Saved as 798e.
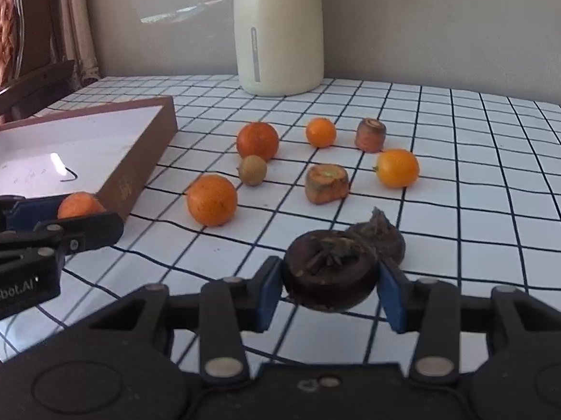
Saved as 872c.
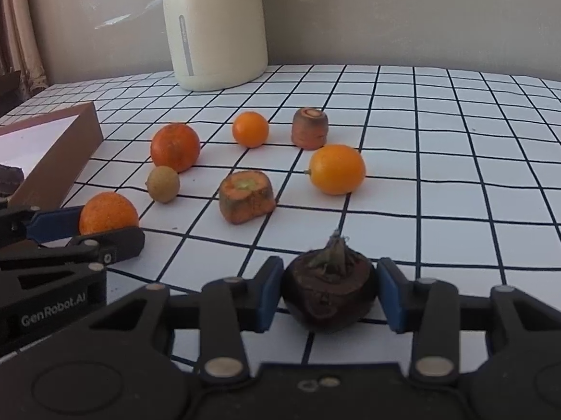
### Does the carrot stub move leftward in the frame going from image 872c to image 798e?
no

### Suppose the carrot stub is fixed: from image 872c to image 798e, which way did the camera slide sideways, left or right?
left

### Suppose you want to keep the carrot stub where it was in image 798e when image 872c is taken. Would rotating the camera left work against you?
no

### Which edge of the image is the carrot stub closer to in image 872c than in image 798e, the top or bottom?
bottom

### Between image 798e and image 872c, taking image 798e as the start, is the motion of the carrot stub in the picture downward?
yes

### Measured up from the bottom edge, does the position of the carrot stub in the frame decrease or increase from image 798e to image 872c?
decrease

